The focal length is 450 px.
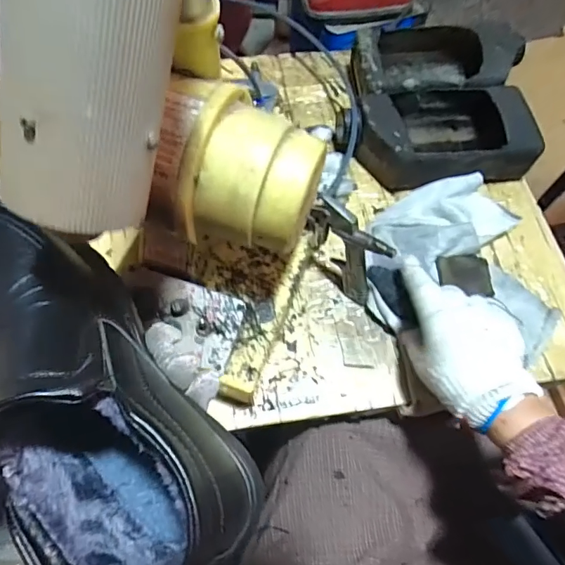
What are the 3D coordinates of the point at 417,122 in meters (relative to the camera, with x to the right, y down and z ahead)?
(0.176, -0.208, 0.591)

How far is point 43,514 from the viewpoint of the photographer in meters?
0.211

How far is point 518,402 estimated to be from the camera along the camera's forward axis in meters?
0.345

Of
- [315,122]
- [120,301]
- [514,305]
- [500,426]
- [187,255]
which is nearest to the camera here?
[120,301]

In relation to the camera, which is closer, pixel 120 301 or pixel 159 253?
pixel 120 301

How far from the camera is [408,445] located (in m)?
0.477

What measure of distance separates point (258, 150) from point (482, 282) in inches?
12.29

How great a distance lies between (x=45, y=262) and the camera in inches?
10.83

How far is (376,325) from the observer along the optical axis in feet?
1.574

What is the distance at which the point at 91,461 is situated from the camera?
277 mm

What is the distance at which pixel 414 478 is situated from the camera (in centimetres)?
47.2

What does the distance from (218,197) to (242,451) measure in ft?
0.563

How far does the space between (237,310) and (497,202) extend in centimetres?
35.9

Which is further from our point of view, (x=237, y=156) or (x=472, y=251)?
(x=472, y=251)

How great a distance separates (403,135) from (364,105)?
6.0 cm

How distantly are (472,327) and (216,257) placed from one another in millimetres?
239

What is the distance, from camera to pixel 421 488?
471mm

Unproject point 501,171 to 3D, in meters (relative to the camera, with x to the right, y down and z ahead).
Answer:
(0.263, -0.133, 0.548)

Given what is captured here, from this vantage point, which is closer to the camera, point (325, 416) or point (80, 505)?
point (80, 505)

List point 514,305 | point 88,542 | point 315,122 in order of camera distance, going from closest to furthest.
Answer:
point 88,542 < point 514,305 < point 315,122

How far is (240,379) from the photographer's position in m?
0.391

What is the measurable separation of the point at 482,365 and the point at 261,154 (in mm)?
234

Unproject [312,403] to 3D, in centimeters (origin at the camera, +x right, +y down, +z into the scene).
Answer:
(2.9, 11.8, 44.2)
